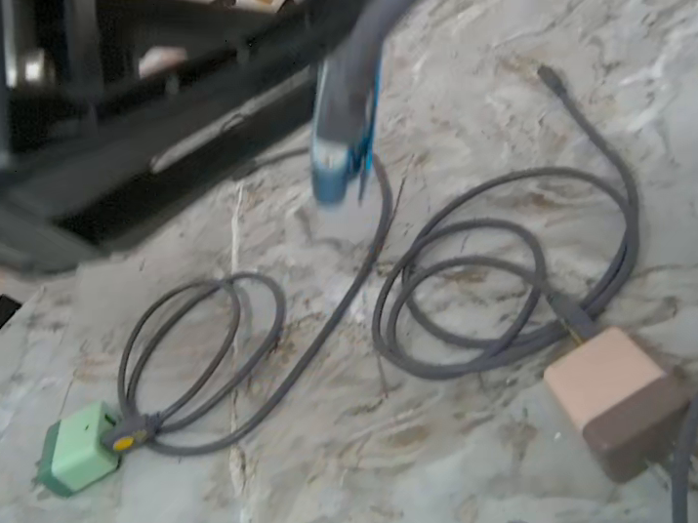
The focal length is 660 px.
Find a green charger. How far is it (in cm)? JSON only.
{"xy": [79, 449], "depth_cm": 40.9}
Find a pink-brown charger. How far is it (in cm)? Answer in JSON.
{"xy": [613, 398], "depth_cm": 26.3}
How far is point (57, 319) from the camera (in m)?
0.589
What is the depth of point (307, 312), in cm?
43.2
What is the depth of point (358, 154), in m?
0.135
